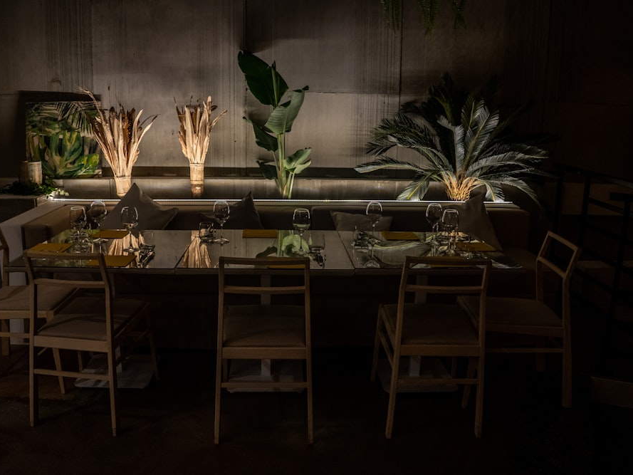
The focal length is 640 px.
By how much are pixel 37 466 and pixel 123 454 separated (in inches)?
14.1

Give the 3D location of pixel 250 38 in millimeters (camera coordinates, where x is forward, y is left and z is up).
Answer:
(5527, 575, 1724)

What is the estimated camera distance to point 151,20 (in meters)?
5.46

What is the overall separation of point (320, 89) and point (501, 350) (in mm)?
3215

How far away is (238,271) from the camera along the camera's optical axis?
2.97 meters

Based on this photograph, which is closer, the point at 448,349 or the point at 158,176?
the point at 448,349

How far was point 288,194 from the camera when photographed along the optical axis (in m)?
5.41

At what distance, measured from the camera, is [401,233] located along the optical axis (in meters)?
3.84

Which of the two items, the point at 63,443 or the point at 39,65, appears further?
the point at 39,65

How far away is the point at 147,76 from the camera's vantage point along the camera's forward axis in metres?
5.53

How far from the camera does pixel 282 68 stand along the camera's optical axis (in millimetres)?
5584

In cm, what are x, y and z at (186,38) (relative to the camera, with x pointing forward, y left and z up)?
(550, 113, 173)

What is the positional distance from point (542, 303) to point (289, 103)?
2.55 metres

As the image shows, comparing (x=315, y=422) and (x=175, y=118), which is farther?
(x=175, y=118)

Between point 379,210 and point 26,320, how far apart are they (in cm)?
233

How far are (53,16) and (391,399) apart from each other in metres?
4.41

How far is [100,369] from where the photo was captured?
139 inches

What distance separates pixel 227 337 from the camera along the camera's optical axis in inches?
115

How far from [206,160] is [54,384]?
2.70 m

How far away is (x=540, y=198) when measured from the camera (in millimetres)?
5315

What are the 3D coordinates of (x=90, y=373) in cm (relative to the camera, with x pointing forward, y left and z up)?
(320, 114, -69)

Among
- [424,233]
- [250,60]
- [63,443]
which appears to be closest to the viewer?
[63,443]

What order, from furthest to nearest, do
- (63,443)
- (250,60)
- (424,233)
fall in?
(250,60)
(424,233)
(63,443)
